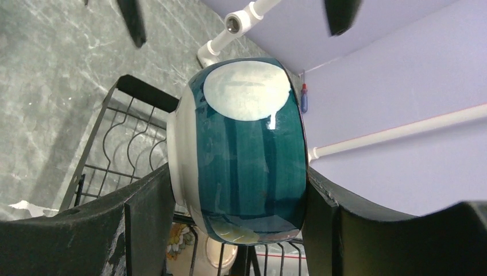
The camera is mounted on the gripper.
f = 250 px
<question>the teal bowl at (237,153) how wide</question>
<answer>About 67 millimetres.</answer>
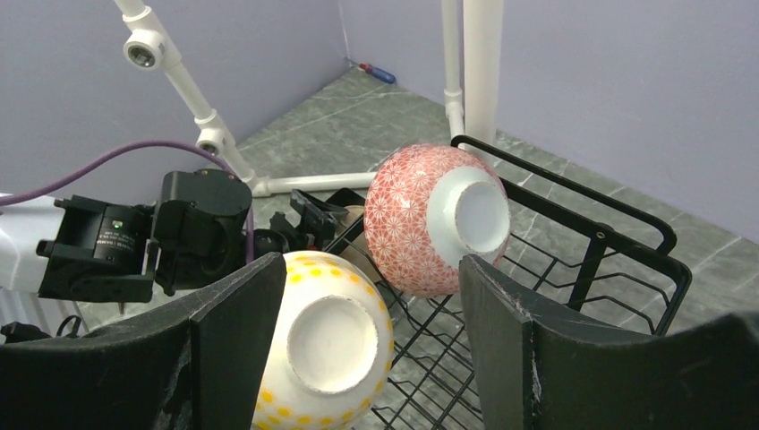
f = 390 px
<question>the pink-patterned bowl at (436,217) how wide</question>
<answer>About 94 millimetres.</answer>
